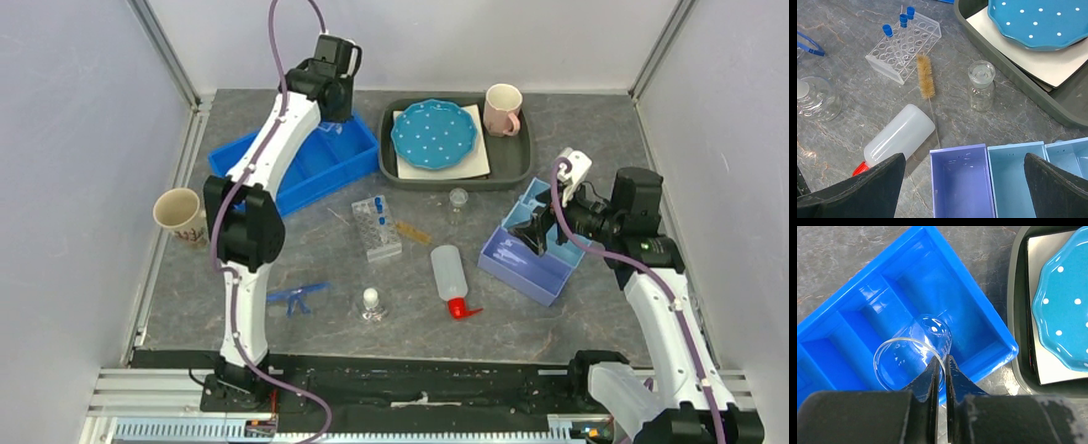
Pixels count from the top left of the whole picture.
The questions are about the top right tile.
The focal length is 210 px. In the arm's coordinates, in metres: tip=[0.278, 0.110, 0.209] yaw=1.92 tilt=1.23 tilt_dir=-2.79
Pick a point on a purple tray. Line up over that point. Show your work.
Purple tray: at (962, 211)
Where the gripper would land: (967, 188)
Error right in the image ≈ -0.009 m
Error up in the image ≈ -0.033 m
Image right, in the arm's axes = (cos(yaw), sin(yaw)) = (cos(1.92), sin(1.92)) = (-0.342, 0.940)
Image up, in the arm's axes = (-sin(yaw), cos(yaw)) = (-0.940, -0.342)
Move = error right · image right + error up · image up = -0.009 · (-0.342, 0.940) + (-0.033) · (-0.940, -0.342) = (0.034, 0.003) m
Target = tip + move = (0.278, 0.110) + (0.034, 0.003) = (0.312, 0.113) m
Distance to move = √(0.034² + 0.003²) = 0.034 m
Lined up before moving (within 0.02 m)? 0.034 ≥ 0.02, so no
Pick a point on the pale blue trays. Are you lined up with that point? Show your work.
Pale blue trays: at (1019, 184)
Where the gripper would land: (967, 188)
Error right in the image ≈ 0.080 m
Error up in the image ≈ 0.005 m
Image right, in the arm's axes = (cos(yaw), sin(yaw)) = (cos(1.92), sin(1.92)) = (-0.342, 0.940)
Image up, in the arm's axes = (-sin(yaw), cos(yaw)) = (-0.940, -0.342)
Move = error right · image right + error up · image up = 0.080 · (-0.342, 0.940) + 0.005 · (-0.940, -0.342) = (-0.032, 0.073) m
Target = tip + move = (0.278, 0.110) + (-0.032, 0.073) = (0.246, 0.183) m
Distance to move = √((-0.032)² + 0.073²) = 0.080 m
Lined up (within 0.02 m)? 0.080 ≥ 0.02, so no
